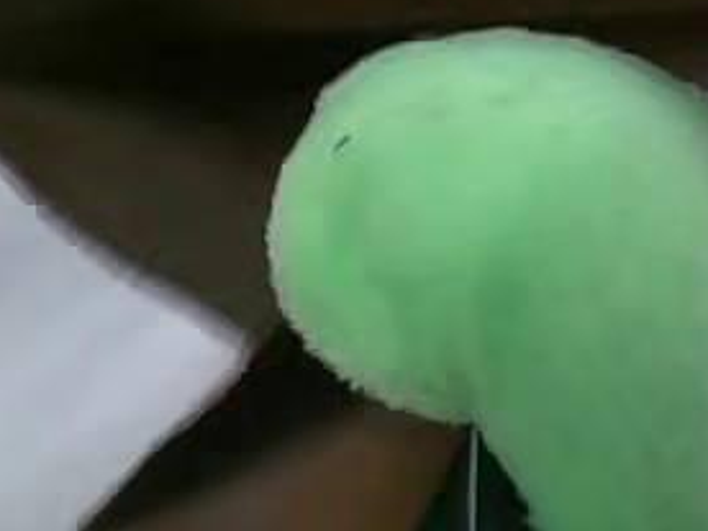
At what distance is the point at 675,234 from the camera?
63 millimetres

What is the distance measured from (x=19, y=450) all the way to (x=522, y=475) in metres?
0.217

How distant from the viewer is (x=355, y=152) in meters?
0.083

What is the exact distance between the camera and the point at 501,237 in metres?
0.068

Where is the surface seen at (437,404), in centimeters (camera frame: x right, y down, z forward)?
(0.6, 1.0, 7.6)

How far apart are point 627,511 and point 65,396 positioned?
0.753 ft

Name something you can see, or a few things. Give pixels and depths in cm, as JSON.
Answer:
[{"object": "lime green plush toy", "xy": [552, 265], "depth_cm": 6.4}]

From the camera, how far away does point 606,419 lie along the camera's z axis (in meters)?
0.061

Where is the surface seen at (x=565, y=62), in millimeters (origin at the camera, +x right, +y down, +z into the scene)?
(17, -16, 80)

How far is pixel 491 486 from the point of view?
7.1cm

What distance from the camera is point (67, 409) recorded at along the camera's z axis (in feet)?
0.876

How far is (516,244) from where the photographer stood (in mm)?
66

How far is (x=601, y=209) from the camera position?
0.064 metres
